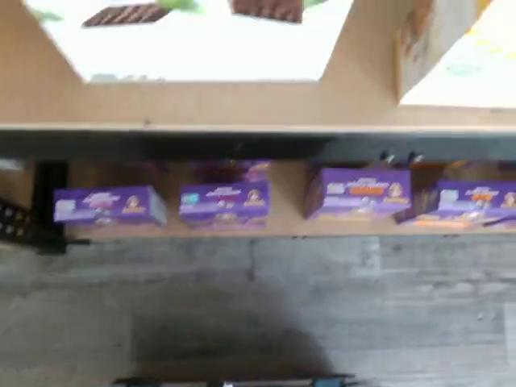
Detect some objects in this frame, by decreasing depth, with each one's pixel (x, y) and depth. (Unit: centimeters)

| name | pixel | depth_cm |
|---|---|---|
| purple box | [222, 171] | 84.9 |
| purple box | [457, 204] | 75.1 |
| purple box | [344, 193] | 74.0 |
| purple box | [243, 205] | 73.6 |
| purple box | [141, 204] | 73.1 |
| white box | [200, 40] | 24.3 |
| white box | [450, 52] | 23.2 |

